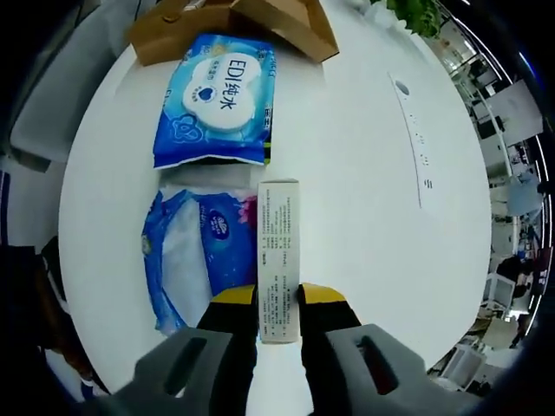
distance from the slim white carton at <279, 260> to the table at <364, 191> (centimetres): 15
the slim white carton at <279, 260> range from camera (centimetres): 12
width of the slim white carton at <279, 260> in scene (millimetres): 28
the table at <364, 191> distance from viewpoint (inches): 8
